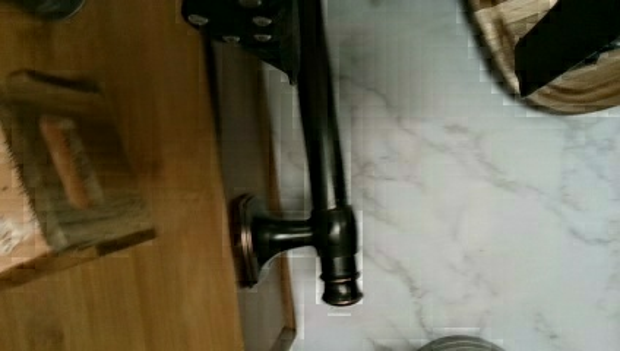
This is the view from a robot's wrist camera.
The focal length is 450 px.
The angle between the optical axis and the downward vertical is 9 degrees.
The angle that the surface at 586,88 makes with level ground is 7 degrees.
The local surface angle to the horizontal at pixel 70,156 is 89 degrees.
